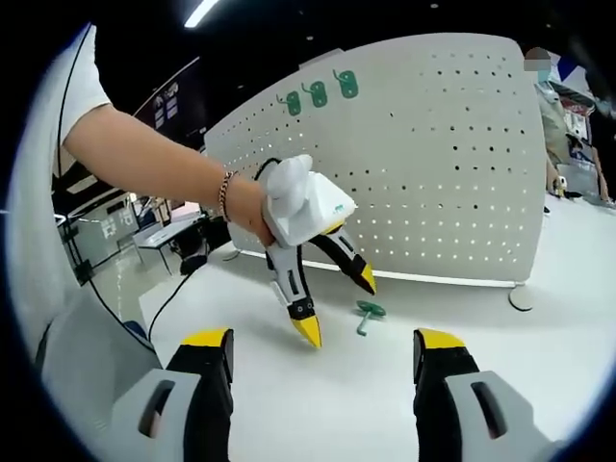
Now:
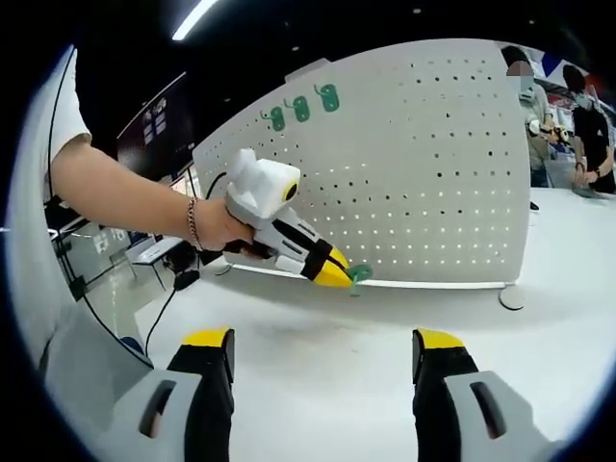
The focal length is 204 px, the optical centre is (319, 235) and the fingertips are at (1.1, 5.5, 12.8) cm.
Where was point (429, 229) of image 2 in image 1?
[444, 223]
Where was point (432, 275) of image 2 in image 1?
[443, 270]
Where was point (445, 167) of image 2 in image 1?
[462, 161]
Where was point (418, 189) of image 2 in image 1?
[435, 181]
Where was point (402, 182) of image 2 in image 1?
[419, 173]
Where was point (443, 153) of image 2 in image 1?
[461, 146]
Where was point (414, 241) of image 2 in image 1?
[428, 233]
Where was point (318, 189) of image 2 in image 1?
[332, 175]
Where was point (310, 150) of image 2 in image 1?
[326, 136]
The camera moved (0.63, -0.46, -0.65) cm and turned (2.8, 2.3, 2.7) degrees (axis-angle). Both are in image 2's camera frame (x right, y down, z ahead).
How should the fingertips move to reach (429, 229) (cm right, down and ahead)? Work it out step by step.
Match in image 1: (444, 223)
Lens distortion: too large to triangulate
Depth ≈ 26.1 cm
Right of the camera ≈ 15.7 cm
Down from the camera ≈ -0.9 cm
From the fingertips = (right, down, depth) − fingertips = (15.7, -0.9, 26.1) − (1.1, 5.5, 12.8) = (14.6, -6.4, 13.3) cm
Would closing now pinch that exact spot? no
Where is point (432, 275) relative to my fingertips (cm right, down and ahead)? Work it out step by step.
Match in image 1: (443, 270)
Lens distortion: too large to triangulate
Depth ≈ 28.4 cm
Right of the camera ≈ 18.0 cm
Down from the camera ≈ 6.3 cm
From the fingertips = (right, down, depth) − fingertips = (18.0, 6.3, 28.4) − (1.1, 5.5, 12.8) = (16.9, 0.8, 15.6) cm
Would closing now pinch that exact spot? no
